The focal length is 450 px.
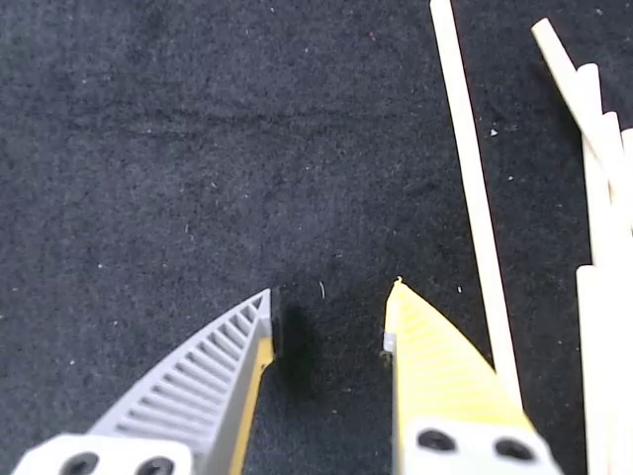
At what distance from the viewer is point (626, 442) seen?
134mm

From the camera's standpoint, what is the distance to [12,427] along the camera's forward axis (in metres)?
0.13

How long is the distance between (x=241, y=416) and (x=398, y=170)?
8.6cm

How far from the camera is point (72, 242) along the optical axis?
13.7 centimetres

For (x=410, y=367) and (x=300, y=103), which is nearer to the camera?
(x=410, y=367)

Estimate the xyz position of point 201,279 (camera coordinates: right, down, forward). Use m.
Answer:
(-0.035, 0.013, 0.137)

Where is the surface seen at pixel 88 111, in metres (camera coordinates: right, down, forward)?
(-0.072, -0.040, 0.141)

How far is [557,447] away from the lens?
5.35 inches

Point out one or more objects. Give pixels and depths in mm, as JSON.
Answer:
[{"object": "outlying stick", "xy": [476, 197], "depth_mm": 142}]

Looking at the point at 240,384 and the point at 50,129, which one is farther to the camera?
the point at 50,129

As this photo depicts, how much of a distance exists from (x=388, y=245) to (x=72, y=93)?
11.1cm

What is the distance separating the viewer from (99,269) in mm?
137

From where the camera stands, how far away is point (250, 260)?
138mm

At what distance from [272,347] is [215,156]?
0.06 metres

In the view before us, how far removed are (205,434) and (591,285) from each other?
0.12 meters

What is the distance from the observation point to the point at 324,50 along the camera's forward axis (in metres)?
0.14

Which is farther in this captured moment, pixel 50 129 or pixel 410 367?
pixel 50 129

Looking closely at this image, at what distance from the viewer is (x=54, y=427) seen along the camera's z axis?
13.2 centimetres
